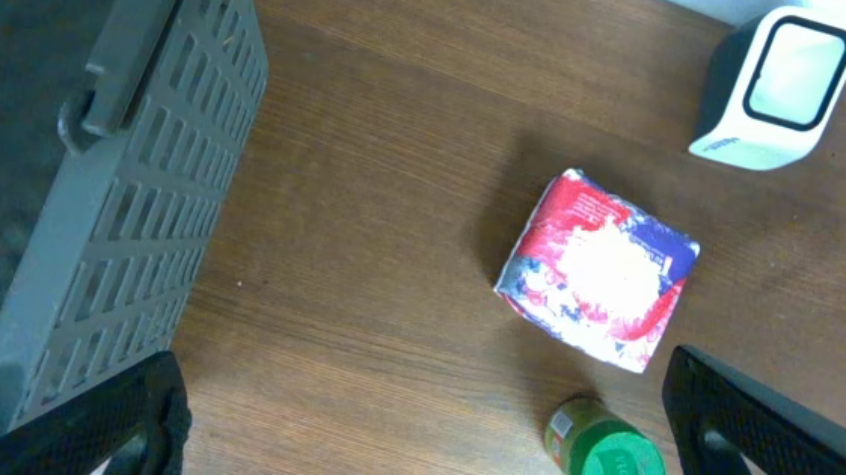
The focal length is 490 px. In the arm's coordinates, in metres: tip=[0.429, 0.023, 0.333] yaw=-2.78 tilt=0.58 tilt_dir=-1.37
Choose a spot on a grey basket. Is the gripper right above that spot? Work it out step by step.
Grey basket: at (106, 67)
Where the gripper would land: (388, 286)
Gap right in the picture ≈ -0.105 m
Gap up in the picture ≈ 0.088 m
Picture right, in the arm's axes = (cos(yaw), sin(yaw)) = (cos(-2.78), sin(-2.78)) = (-0.935, -0.354)
Picture up, in the arm's axes = (-sin(yaw), cos(yaw)) = (0.354, -0.935)
Move = gap right × picture right + gap up × picture up = -0.105 × (-0.935, -0.354) + 0.088 × (0.354, -0.935) = (0.129, -0.045) m
New position = tip + move = (0.429, 0.023) + (0.129, -0.045) = (0.558, -0.022) m
Distance to move = √(0.129² + (-0.045)²) = 0.137 m
Lined up (within 0.02 m)? 0.137 ≥ 0.02, so no
